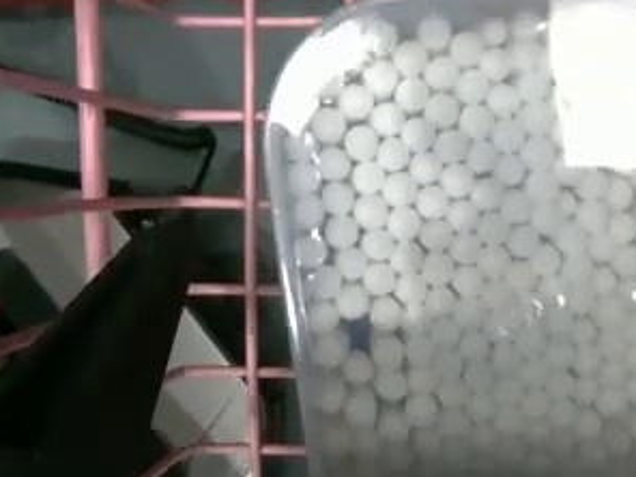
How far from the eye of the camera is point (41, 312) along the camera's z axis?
65.6 centimetres

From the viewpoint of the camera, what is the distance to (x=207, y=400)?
2.175 ft

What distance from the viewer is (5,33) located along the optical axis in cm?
83.9

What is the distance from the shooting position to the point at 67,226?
24.83 inches

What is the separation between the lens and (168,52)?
2.696ft

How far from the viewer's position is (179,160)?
741 millimetres

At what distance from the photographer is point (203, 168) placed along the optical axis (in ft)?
2.422

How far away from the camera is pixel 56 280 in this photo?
25.14 inches
